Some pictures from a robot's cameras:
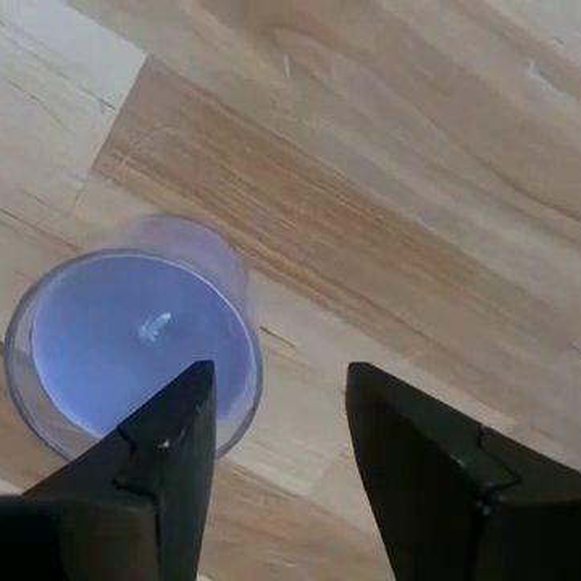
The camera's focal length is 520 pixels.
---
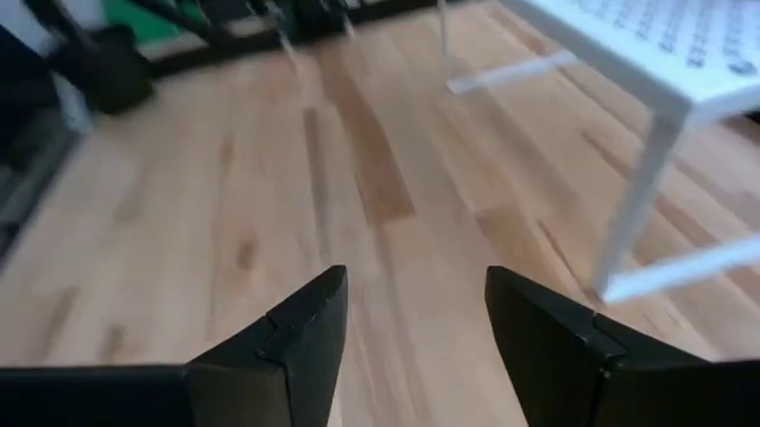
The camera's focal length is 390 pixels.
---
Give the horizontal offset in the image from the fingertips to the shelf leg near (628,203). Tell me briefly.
Around 11.4 centimetres to the right.
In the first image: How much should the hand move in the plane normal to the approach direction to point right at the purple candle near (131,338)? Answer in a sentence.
Move the gripper 3.5 centimetres to the left and 0.5 centimetres up.
